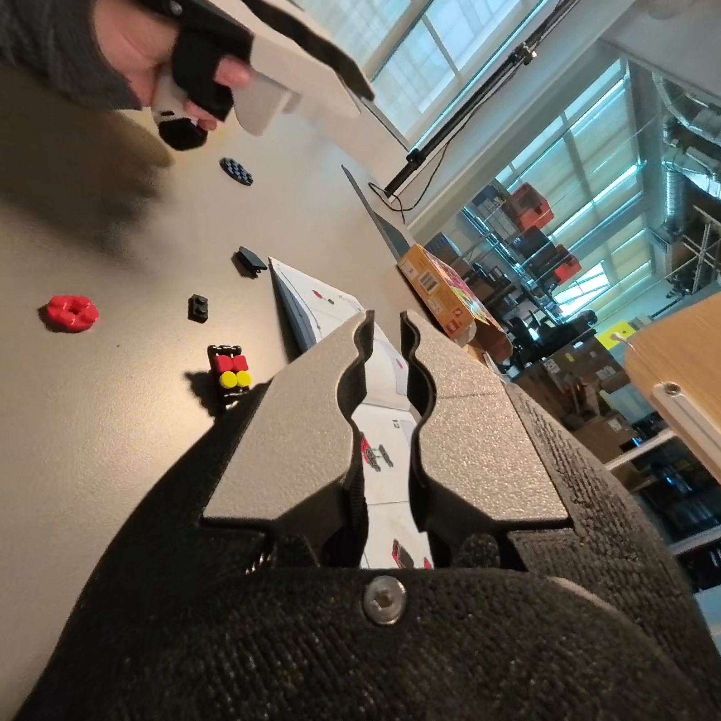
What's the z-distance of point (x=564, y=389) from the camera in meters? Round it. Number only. 2.6
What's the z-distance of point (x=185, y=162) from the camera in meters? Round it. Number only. 0.3
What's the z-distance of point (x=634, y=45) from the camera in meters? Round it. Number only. 2.5
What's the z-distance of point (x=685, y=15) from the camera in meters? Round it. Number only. 2.3
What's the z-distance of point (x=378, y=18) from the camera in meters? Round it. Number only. 2.5
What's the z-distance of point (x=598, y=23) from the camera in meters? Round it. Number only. 2.6
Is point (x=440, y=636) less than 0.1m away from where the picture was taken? yes
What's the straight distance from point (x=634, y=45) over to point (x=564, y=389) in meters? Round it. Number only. 2.7
